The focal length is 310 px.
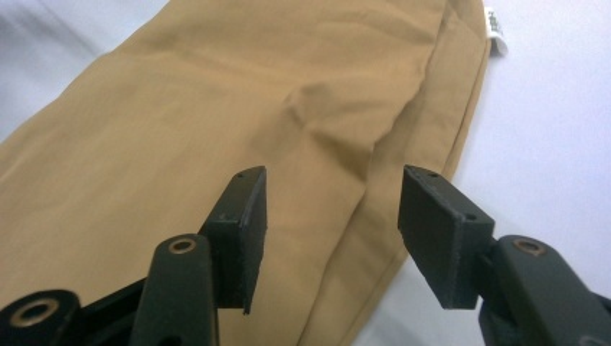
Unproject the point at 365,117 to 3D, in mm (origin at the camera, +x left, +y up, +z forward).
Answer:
(-26, 24, 137)

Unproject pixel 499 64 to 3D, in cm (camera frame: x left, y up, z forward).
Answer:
(-10.4, 5.8, 16.6)

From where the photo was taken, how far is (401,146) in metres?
0.145

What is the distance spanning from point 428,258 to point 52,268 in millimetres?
114

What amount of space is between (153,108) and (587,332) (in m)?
0.163

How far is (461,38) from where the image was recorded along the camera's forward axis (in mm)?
170

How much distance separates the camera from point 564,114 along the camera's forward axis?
0.487ft

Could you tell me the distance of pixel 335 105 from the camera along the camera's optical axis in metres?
0.131

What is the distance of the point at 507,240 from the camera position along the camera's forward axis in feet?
0.220

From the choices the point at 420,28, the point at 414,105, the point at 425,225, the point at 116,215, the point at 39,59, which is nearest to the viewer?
the point at 425,225

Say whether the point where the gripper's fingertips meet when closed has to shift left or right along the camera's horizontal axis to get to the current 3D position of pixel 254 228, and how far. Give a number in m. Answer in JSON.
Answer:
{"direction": "left", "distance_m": 0.021}

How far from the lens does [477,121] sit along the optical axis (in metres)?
0.150

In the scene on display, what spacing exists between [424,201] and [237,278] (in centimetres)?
5.2

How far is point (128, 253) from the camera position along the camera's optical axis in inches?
4.00

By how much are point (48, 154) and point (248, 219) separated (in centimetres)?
10.8

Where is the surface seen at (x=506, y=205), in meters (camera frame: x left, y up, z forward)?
(-0.085, -0.014, 0.131)

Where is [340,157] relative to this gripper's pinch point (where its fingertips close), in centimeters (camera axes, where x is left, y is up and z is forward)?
(-0.7, 1.3, 2.6)

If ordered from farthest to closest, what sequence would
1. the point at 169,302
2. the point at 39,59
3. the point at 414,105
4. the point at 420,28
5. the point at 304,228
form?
the point at 39,59, the point at 420,28, the point at 414,105, the point at 304,228, the point at 169,302

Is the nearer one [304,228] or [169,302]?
[169,302]

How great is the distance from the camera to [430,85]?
15.9 centimetres

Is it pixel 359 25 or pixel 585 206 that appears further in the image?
pixel 359 25

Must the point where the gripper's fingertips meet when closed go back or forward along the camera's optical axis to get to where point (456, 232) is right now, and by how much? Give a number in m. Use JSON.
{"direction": "back", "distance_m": 0.043}

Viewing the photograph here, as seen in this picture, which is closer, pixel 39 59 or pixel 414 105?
pixel 414 105

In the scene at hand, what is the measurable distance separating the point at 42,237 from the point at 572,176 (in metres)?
0.207

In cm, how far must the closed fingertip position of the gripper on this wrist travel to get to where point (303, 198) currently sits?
2.6

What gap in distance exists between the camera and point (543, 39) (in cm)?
17.2

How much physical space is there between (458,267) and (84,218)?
11.8 cm
